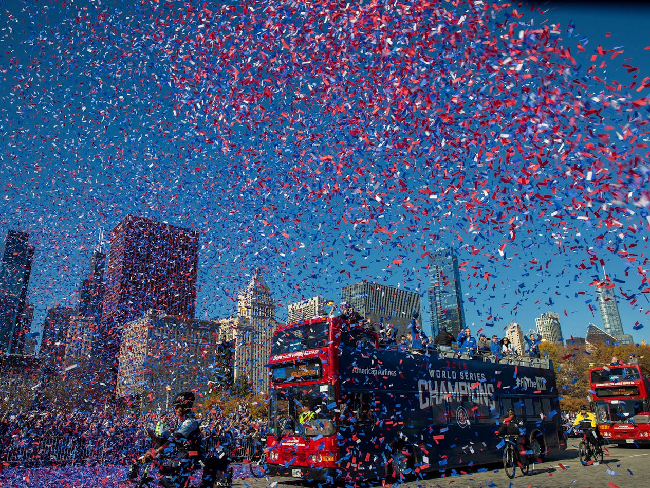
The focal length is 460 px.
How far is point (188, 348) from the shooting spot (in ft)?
40.9

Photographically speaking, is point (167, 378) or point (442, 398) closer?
point (442, 398)

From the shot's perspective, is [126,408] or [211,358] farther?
[126,408]

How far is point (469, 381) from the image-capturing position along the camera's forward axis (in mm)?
15625

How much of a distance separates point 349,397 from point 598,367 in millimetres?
19049

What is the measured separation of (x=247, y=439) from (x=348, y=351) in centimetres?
1303

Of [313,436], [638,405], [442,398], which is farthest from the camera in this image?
[638,405]

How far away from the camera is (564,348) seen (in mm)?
65175

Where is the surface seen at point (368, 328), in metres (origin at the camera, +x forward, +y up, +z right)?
(13.66, -2.52, 1.29)

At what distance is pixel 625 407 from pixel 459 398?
1355 centimetres

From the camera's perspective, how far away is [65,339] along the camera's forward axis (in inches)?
608

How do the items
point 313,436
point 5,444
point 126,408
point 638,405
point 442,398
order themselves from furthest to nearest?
point 126,408
point 638,405
point 5,444
point 442,398
point 313,436

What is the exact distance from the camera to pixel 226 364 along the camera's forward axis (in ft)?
57.2

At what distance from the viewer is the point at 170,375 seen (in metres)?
15.3

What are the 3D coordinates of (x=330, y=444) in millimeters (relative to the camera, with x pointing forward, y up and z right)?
(11834, -5145, 127)

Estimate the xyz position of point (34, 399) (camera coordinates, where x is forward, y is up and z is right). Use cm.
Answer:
(5185, -1770, -3308)

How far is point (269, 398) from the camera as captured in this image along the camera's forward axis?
1379cm

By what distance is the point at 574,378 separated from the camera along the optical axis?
195 feet

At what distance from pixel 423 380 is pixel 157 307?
9.09 m

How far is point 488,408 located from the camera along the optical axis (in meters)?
16.0

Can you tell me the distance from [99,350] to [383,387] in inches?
494

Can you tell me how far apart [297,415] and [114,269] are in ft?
26.6

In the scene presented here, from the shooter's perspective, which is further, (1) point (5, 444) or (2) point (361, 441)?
(1) point (5, 444)
